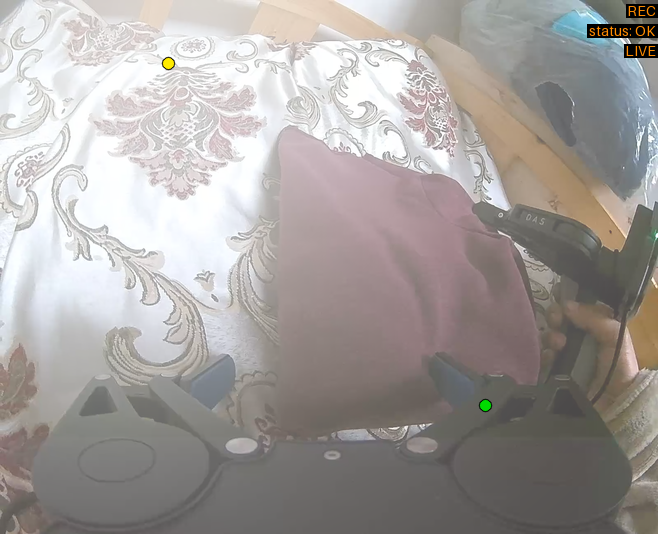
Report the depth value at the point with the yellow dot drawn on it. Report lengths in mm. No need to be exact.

It's roughly 254mm from the lens.

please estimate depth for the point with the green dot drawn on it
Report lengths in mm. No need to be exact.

Around 74mm.

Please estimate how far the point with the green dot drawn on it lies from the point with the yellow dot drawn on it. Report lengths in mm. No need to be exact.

I get 419mm.

